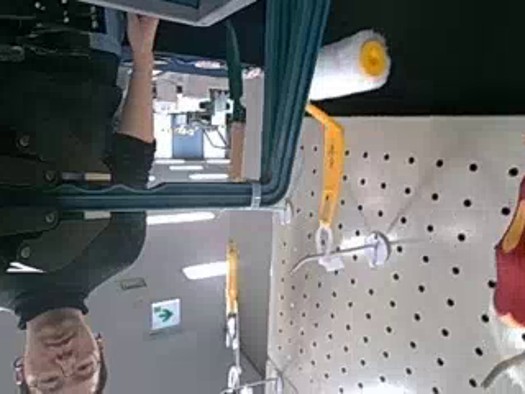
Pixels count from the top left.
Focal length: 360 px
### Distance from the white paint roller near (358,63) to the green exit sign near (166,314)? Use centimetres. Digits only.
358.2

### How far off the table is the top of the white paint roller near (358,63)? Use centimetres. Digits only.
11.2

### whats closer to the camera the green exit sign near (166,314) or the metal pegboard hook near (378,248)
metal pegboard hook

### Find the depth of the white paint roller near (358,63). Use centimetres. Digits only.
27.0

